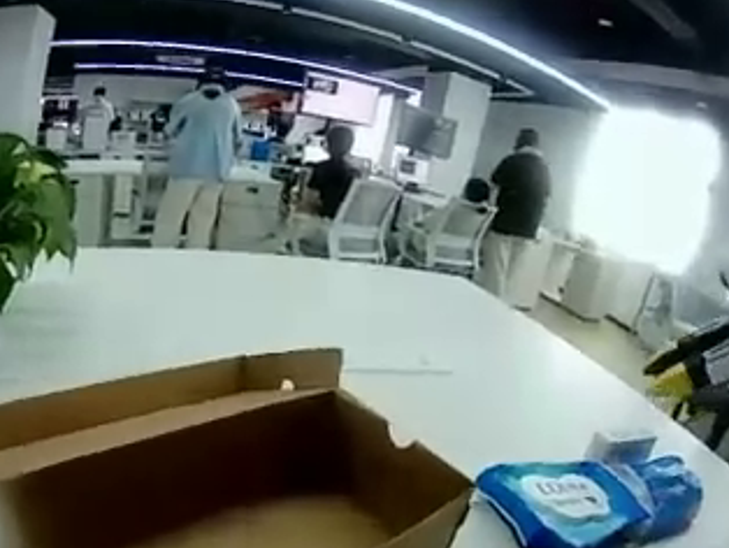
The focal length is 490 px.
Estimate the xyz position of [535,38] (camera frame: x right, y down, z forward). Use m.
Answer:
(1.669, -2.459, 4.326)

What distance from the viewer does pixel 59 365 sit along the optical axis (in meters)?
0.51

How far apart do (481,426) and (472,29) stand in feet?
14.84

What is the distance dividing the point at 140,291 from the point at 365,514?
602mm

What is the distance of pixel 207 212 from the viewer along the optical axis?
285.3 centimetres

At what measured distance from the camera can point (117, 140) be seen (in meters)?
4.78

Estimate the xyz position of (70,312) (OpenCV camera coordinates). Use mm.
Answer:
(-453, 36, 665)

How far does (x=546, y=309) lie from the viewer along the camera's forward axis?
430.1 centimetres

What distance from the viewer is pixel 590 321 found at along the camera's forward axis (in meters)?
4.34

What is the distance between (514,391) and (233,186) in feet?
8.72

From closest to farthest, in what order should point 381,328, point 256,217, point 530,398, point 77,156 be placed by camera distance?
point 530,398 < point 381,328 < point 256,217 < point 77,156

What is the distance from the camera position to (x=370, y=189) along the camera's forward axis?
290.5cm

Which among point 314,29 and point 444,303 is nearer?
point 444,303

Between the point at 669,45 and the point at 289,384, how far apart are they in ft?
15.01

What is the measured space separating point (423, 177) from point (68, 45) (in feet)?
15.52

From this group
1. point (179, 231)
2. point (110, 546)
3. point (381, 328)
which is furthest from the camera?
point (179, 231)

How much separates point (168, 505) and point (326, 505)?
0.14m

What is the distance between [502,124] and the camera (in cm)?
592.2

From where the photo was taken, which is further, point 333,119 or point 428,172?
point 428,172

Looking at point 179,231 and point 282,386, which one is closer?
point 282,386

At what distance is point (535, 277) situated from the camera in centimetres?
400.9

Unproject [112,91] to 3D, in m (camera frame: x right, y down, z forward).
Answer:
(-3.152, -2.576, 5.512)

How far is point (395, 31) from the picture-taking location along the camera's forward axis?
486.2cm
